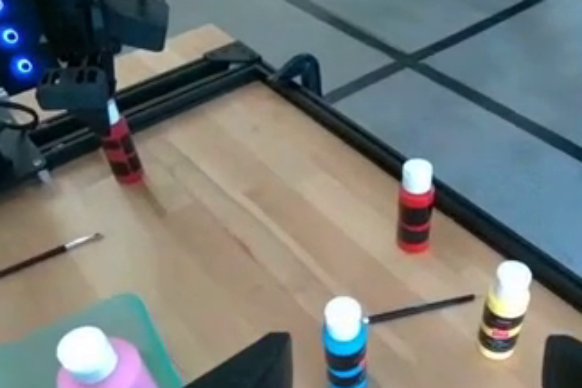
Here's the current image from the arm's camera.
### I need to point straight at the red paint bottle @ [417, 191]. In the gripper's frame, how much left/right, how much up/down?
1.3 in right, 3.0 in down

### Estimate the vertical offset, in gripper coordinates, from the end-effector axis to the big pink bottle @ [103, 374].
4.9 in down

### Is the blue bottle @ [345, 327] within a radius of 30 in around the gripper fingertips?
Yep

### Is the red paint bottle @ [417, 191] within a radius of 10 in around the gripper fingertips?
Nope

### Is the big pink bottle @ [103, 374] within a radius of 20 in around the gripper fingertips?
Yep

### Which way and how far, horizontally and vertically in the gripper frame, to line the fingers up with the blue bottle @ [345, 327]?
1.1 in left, 5.5 in down

